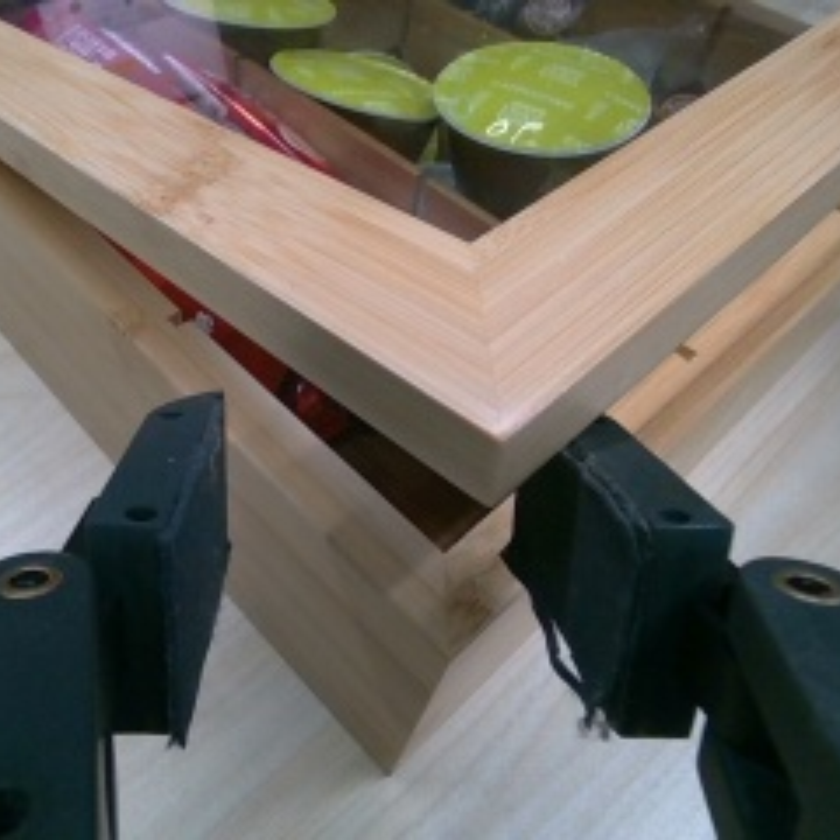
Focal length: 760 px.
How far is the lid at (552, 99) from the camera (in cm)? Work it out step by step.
Real size ≈ 5.3 cm
Edge pixels: (435, 99), (649, 99)
Size in pixels = 649 - 435 = 214 px
Depth = focal length × real size / size in pixels = 760 × 5.3 / 214 = 18.8 cm
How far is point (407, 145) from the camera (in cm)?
19.6
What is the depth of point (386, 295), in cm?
9.0
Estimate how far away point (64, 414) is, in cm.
22.6
